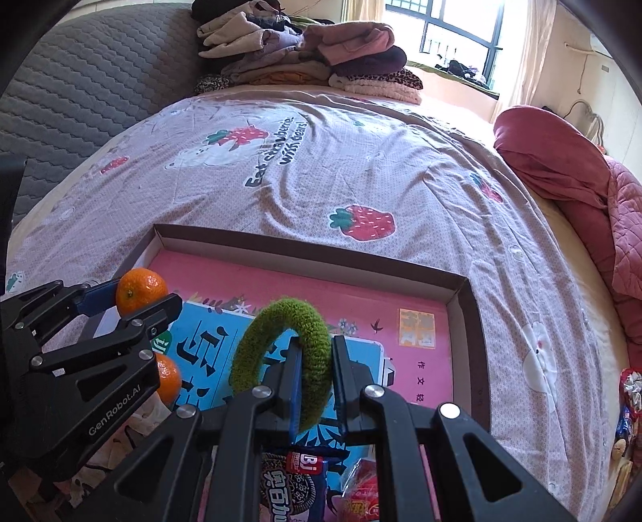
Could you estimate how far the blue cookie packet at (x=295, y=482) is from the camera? About 9.0 centimeters
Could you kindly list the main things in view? Folded clothes, bedding, a shallow box, oranges, snack packets, a green fuzzy loop, black gripper arms and a window.
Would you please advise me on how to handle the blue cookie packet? Please grip it gently by its wrapper so that the cookies inside don't get crushed.
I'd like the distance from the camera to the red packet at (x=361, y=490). About 8.3 centimeters
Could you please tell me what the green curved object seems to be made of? It seems to be made of soft, fuzzy yarn or a similar textile.
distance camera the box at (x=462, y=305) About 17.8 centimeters
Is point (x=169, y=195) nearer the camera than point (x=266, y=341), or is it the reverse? Point (x=266, y=341)
